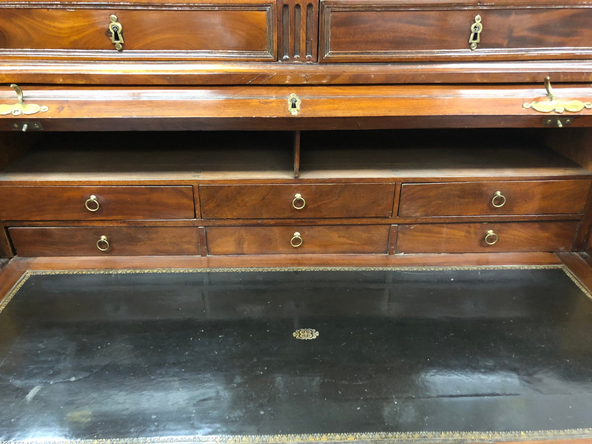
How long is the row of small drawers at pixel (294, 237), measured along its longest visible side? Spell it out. Ninety-three centimetres.
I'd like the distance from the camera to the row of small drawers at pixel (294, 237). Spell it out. One hundred centimetres.
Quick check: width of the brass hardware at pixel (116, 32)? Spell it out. Two centimetres.
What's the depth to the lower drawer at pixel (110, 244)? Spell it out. One hundred centimetres.
